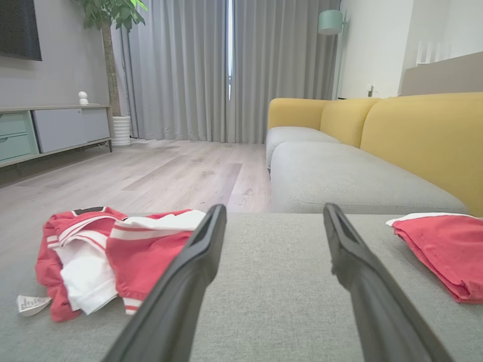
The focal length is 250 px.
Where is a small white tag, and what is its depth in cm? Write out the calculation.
Position in the image: (32, 302)
Edge pixels: (17, 305), (46, 307)
Size in the image = √((46 - 17)² + (307 - 305)²) = 29 px
Actual size ≈ 2.6 cm
Depth = focal length × actual size / size in the image = 250 × 2.6 / 29 = 22.4 cm
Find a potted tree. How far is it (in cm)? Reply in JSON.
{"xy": [110, 60], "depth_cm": 274.2}
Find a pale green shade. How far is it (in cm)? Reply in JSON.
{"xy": [331, 21], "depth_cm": 281.7}
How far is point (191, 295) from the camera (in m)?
0.07
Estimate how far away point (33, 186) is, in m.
1.59
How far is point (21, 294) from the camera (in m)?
0.26
